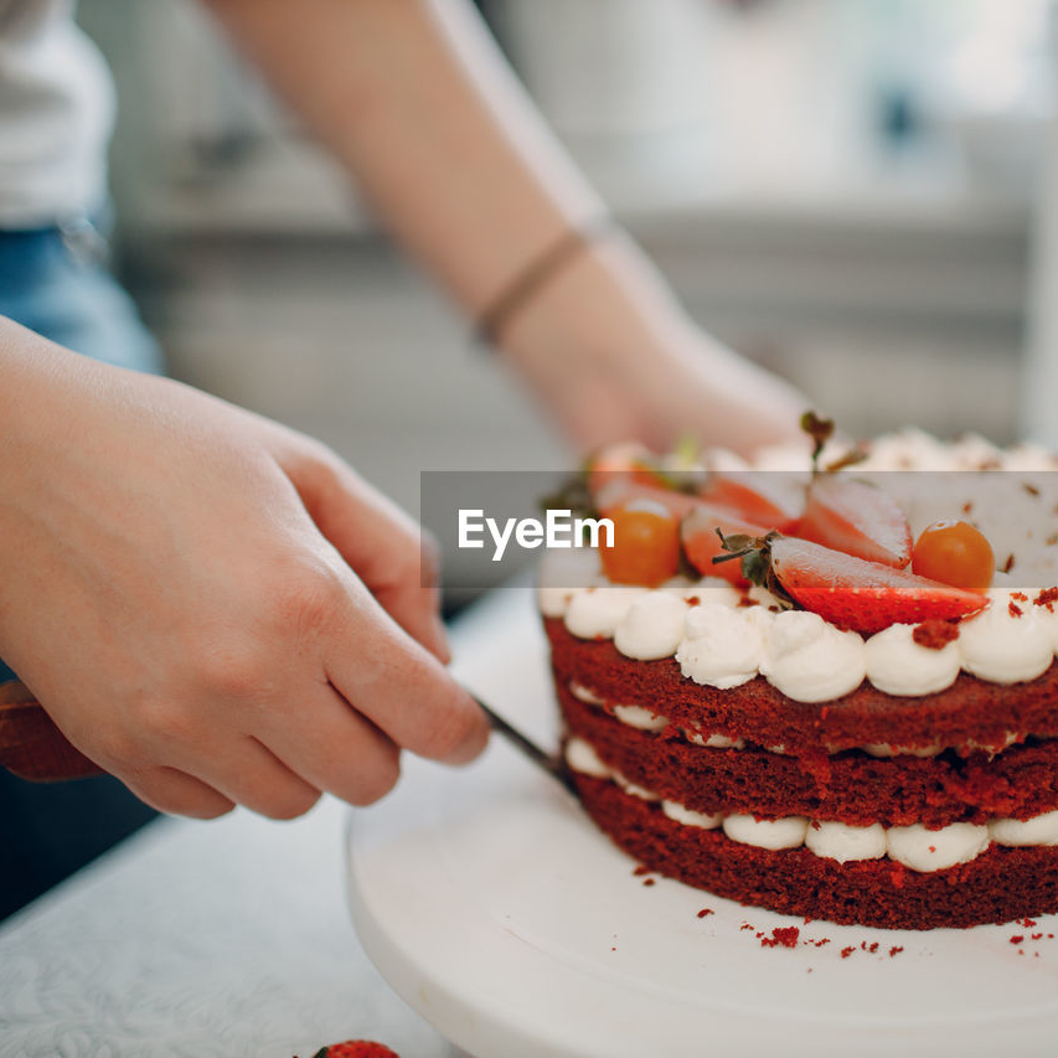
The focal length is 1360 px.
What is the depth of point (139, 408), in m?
0.294
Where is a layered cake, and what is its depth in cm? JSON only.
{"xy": [896, 674], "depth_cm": 30.2}
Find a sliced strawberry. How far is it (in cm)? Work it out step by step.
Pixel: (862, 588)
Opposite edges: (772, 567), (981, 609)
Size in pixels = √((981 - 772)² + (609 - 567)²) = 213 px
True size ≈ 4.9 cm
Depth = focal length · true size / size in pixels = 1360 · 4.9 / 213 = 31.3 cm
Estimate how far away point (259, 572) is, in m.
0.288
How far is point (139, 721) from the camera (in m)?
0.288
